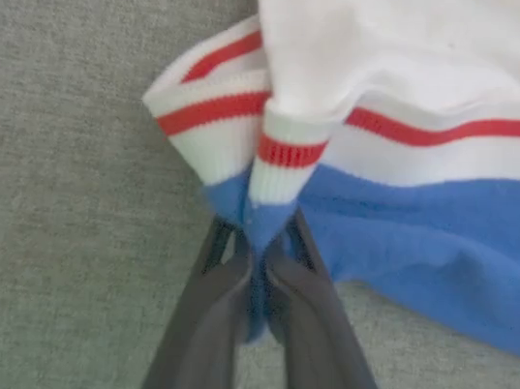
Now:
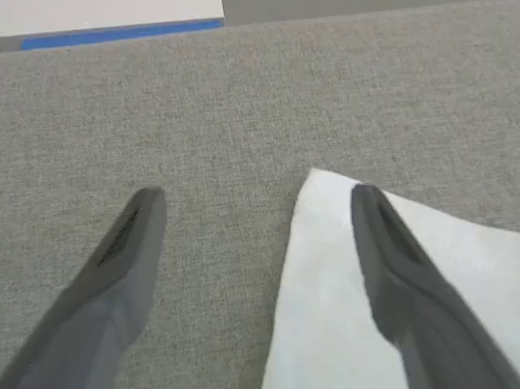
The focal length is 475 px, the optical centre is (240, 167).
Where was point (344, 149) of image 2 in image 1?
out of view
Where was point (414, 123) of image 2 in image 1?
out of view
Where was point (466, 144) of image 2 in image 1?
out of view
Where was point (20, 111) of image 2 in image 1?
out of view
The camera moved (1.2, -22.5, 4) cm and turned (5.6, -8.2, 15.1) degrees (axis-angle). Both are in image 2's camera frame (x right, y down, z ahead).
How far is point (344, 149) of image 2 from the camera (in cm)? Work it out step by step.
In image 1: out of view, so can't triangulate
Depth by eye ≈ 18.7 cm
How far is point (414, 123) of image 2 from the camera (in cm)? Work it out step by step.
In image 1: out of view, so can't triangulate
Depth by eye ≈ 19.3 cm
